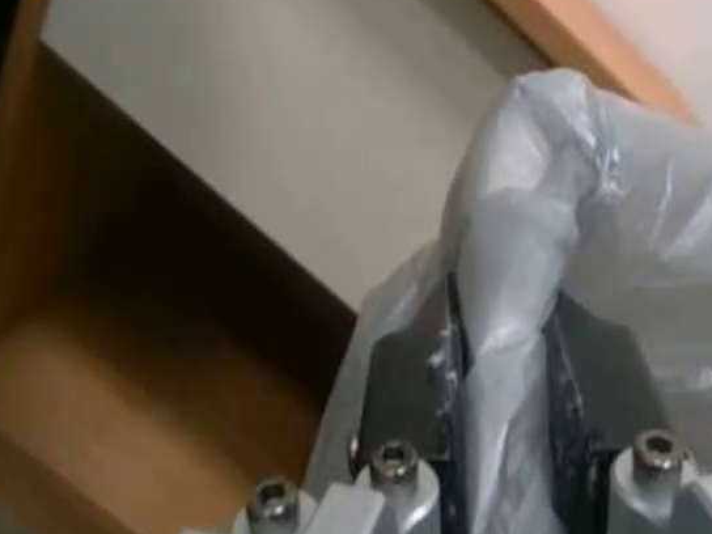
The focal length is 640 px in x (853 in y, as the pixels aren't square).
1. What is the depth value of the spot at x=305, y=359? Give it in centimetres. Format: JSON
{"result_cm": 67.4}
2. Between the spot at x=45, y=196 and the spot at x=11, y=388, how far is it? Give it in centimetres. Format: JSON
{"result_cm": 11.2}
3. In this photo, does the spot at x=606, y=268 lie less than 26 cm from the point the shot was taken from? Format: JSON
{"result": true}
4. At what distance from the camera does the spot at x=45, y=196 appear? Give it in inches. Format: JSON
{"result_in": 18.1}
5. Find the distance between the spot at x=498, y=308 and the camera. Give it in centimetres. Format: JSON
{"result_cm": 12.6}
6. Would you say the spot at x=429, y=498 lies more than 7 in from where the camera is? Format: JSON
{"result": false}
